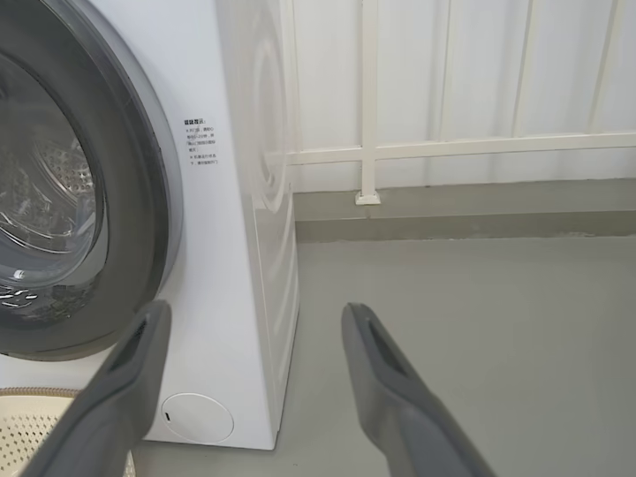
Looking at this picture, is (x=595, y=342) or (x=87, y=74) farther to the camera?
(x=595, y=342)

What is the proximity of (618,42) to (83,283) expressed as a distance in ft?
4.261

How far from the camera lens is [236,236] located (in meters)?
0.454

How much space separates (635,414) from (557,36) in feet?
2.844

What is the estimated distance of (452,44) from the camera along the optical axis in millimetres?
1120

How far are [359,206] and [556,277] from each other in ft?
1.587

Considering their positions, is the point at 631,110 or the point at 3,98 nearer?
the point at 3,98

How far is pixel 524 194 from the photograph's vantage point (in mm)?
1296

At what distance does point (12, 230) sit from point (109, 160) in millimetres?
262

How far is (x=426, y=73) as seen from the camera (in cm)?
115.9

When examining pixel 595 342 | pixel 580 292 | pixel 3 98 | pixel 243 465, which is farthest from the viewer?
pixel 580 292

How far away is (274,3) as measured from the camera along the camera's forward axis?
61.6 cm

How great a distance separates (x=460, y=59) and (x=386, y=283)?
1.924 feet

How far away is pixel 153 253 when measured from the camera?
0.413 meters

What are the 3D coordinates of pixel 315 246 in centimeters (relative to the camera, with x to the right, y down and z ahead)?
(-1.0, 2.3, 123.1)

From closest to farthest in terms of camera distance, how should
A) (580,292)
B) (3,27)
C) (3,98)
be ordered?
(3,27)
(3,98)
(580,292)

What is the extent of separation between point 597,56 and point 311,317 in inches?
37.09

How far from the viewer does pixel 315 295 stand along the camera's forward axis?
1.009 metres

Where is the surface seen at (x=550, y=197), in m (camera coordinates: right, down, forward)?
(0.609, -0.109, 1.269)

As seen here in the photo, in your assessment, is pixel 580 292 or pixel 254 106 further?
pixel 580 292

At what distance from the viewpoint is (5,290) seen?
48.9 cm

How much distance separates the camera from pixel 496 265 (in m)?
1.112

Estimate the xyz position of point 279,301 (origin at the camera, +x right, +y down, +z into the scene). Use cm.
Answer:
(-5.9, 9.5, 65.4)
